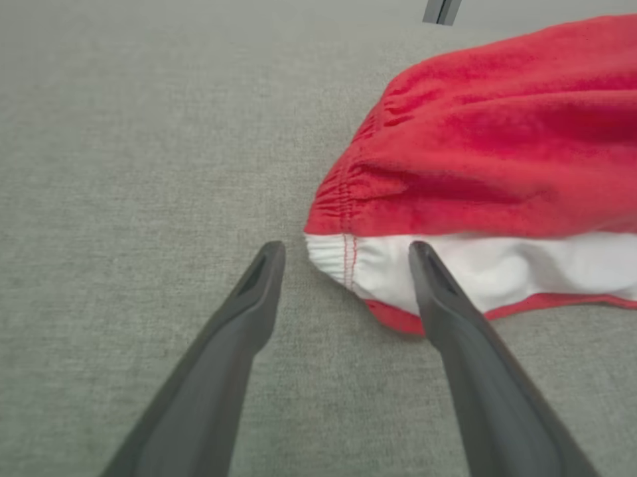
Of point (289,143) and point (245,336), the one in front from the camera's view is point (245,336).
Point (43,193) has a depth from the camera of 15.8cm.
The distance separating point (103,105) and point (47,42) is roughly 10.9cm.
In the depth comparison of point (103,105) and point (90,393), the closer one is point (90,393).
